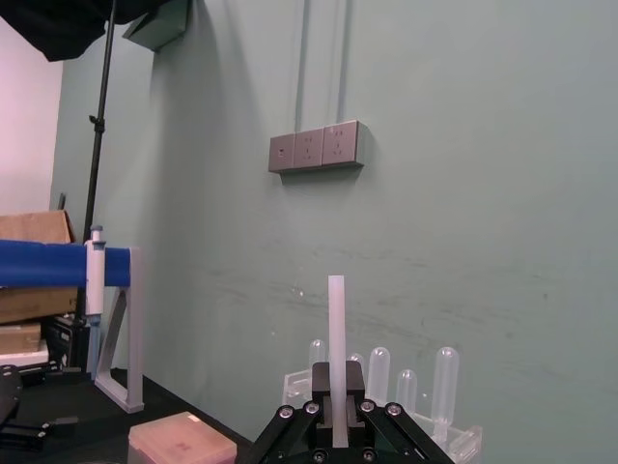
the spot at pixel [51, 156] depth ... 232.4 centimetres
the spot at pixel [251, 43] depth ... 109.4 centimetres
the spot at pixel [138, 15] depth ... 121.4 centimetres
the spot at pixel [401, 18] depth ... 76.8 centimetres
the spot at pixel [573, 319] depth ... 54.0 centimetres
the spot at pixel [250, 249] depth ... 102.9 centimetres
